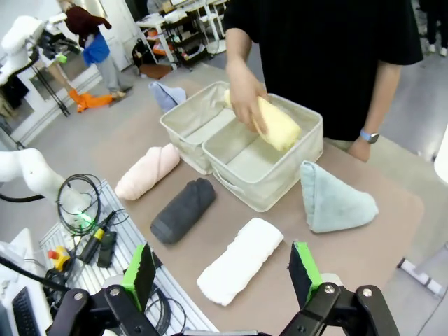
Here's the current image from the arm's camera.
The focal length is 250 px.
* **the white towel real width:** 0.087 m.
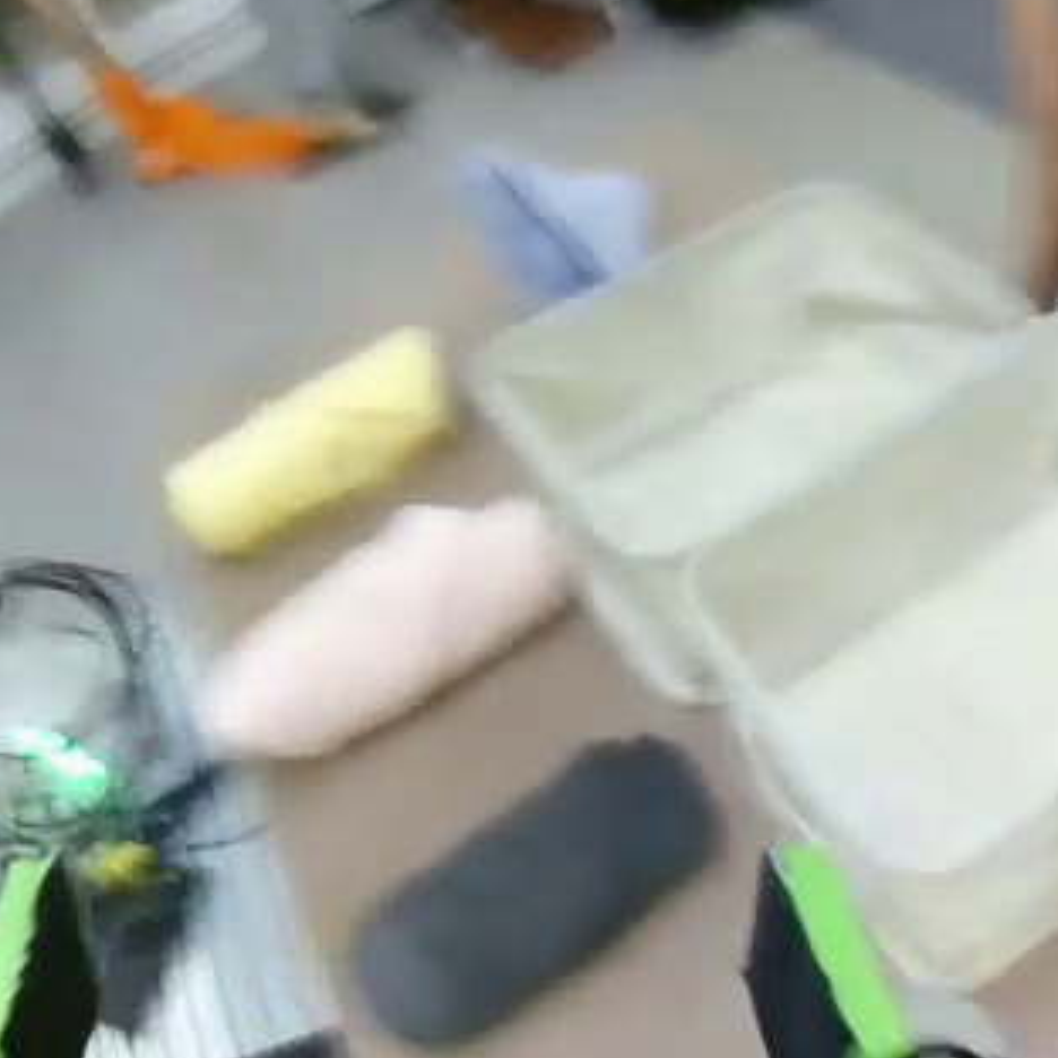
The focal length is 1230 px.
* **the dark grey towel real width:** 0.090 m.
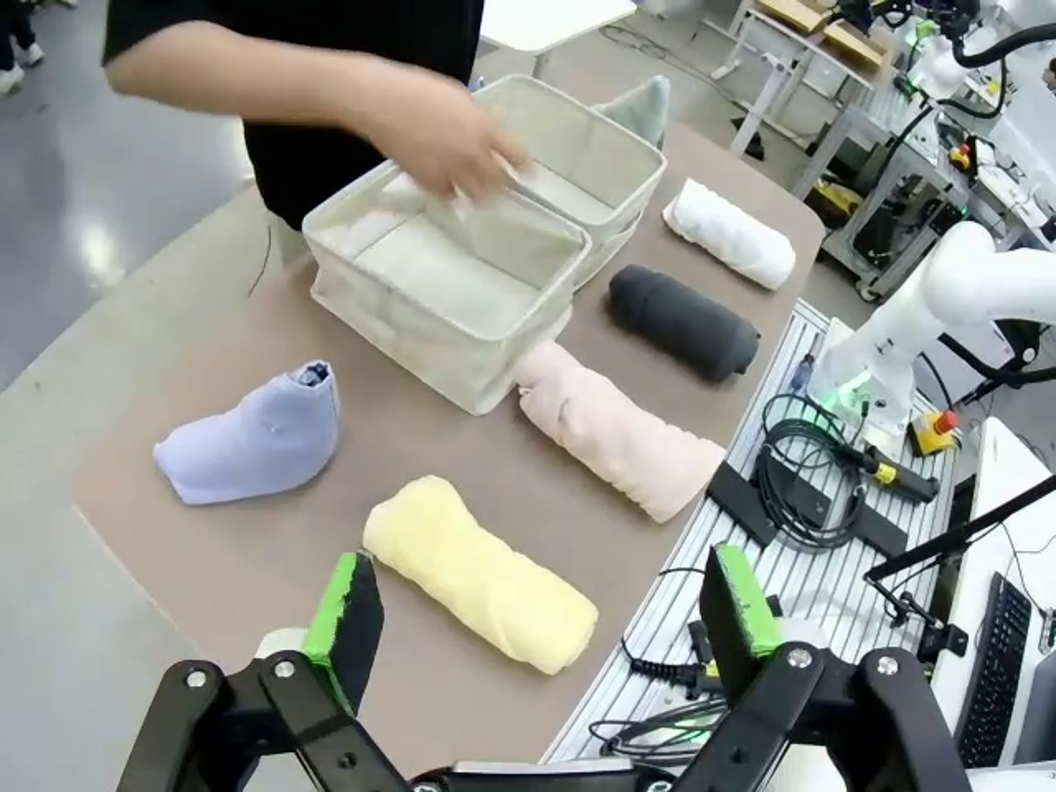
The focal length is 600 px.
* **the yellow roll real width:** 0.085 m.
